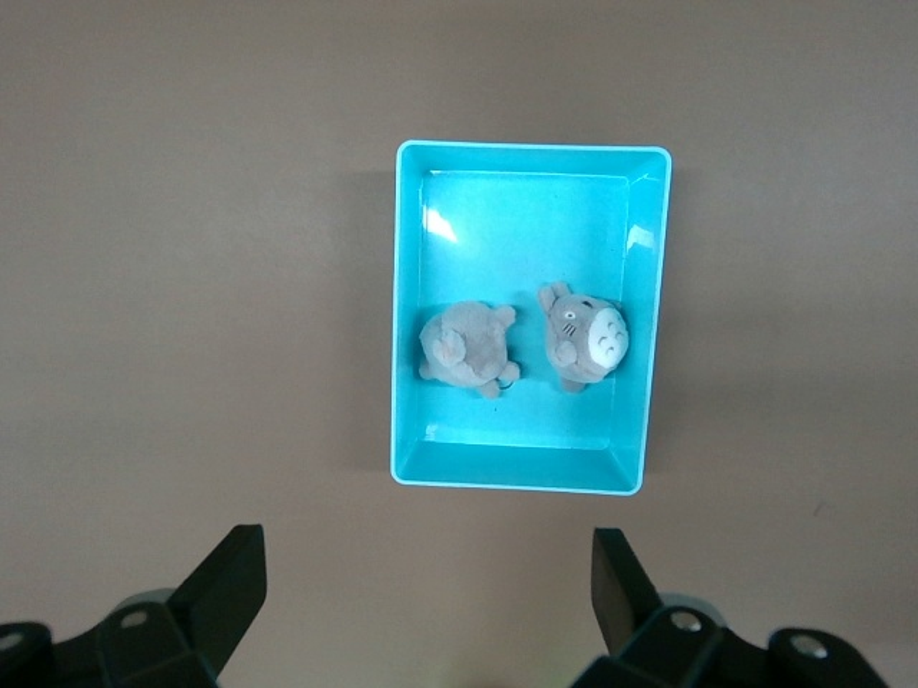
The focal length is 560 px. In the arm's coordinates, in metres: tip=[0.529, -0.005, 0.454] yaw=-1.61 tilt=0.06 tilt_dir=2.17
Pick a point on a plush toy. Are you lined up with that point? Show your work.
Plush toy: at (464, 340)
Going straight down, the gripper lands at: (471, 364)
Offset right in the picture ≈ -0.007 m
Offset up in the picture ≈ 0.024 m
Picture right, in the arm's axes = (cos(yaw), sin(yaw)) = (cos(-1.61), sin(-1.61)) = (-0.039, -0.999)
Picture up, in the arm's axes = (-sin(yaw), cos(yaw)) = (0.999, -0.039)
Move = offset right · picture right + offset up · picture up = -0.007 · (-0.039, -0.999) + 0.024 · (0.999, -0.039) = (0.024, 0.006) m
Goal = tip + move = (0.529, -0.005) + (0.024, 0.006) = (0.553, 0.001) m
Length of the move = √(0.024² + 0.006²) = 0.025 m
Lined up (within 0.02 m)? 0.025 ≥ 0.02, so no
